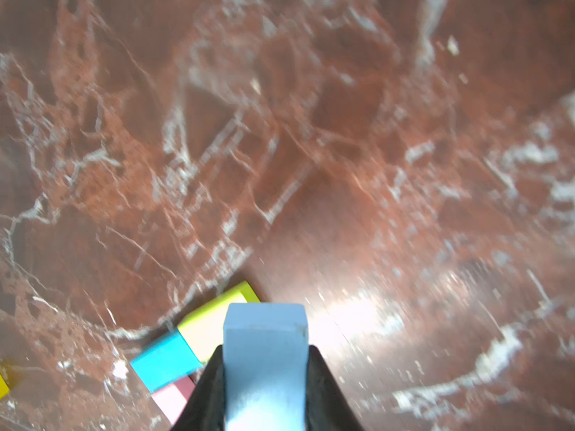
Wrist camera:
Operator: What depth would a depth sensor at the camera report for the light blue block at (264, 328), in mm? Roughly is fine. Write numbers in words.
Robot: Seventy-nine millimetres
Operator: Need depth of the point at (400, 103) from the camera. Report lengths in mm. Roughly is fine. Write numbers in words.
Robot: One hundred thirty-nine millimetres
Operator: I want to know how far the point at (243, 307) is from the camera. Report lengths in mm. Roughly is fine. Write numbers in words.
Robot: Eighty-seven millimetres
Operator: Of the point at (336, 173) and the point at (308, 347), which sits deeper in the scene?
Robot: The point at (336, 173)
Operator: distance the point at (200, 228) and the light blue block at (264, 328)
Report lengths in mm. Roughly is fine. Write numbers in words.
Robot: One hundred nine millimetres
Operator: Is the point at (200, 228) at a shallower depth than the point at (226, 372)? True or false?
Robot: False
